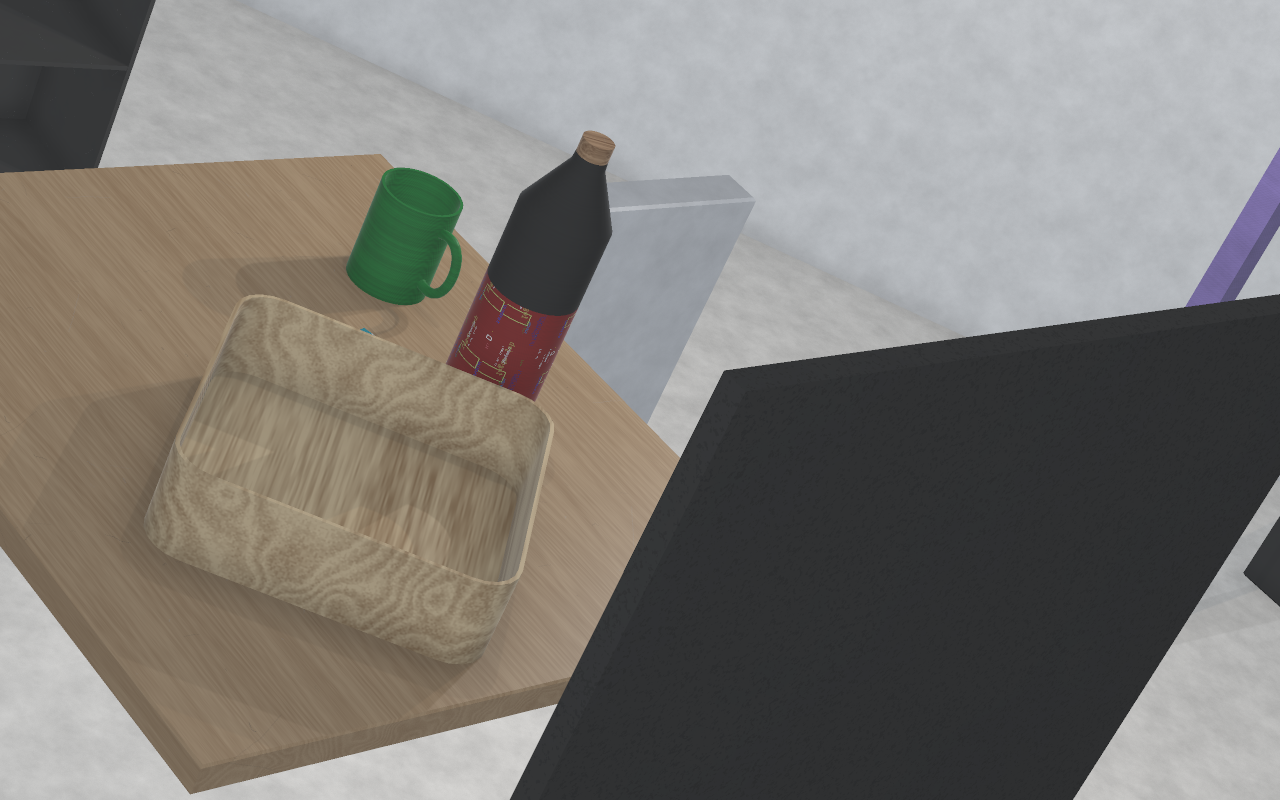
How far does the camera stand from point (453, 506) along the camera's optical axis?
95.50 inches

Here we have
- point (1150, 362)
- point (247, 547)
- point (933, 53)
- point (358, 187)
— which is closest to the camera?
point (1150, 362)

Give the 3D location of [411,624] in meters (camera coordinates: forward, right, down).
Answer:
(2.228, -0.183, 0.179)

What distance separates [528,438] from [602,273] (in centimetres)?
129.0

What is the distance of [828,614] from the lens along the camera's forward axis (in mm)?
1853

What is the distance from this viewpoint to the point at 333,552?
220.0 cm

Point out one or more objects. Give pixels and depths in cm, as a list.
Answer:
- bottle (539, 273): 242.2 cm
- mug (407, 238): 263.2 cm

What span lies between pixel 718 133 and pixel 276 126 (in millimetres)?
835

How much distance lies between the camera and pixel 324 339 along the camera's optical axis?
2.445 meters

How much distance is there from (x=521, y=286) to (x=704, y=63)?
2.739 meters

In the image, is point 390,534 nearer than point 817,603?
No

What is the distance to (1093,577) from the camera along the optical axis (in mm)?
2097

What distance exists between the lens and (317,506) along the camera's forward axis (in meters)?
2.346

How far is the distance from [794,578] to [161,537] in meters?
0.640

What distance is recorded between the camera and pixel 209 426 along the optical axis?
2.379 m

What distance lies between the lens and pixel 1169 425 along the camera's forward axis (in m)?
2.007

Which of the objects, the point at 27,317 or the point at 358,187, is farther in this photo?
the point at 358,187

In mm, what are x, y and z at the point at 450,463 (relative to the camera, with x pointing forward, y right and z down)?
(2479, -168, 56)
